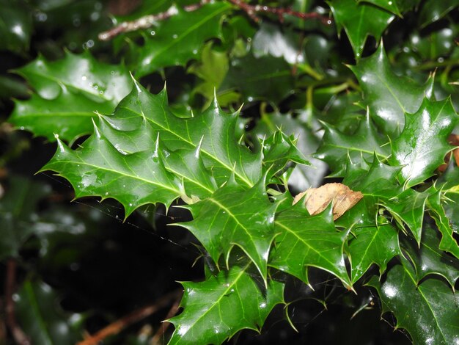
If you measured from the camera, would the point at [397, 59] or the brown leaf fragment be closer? the brown leaf fragment
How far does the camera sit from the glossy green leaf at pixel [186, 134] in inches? 13.5 inches
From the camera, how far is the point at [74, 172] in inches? 12.6 inches
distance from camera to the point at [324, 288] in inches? 13.4 inches
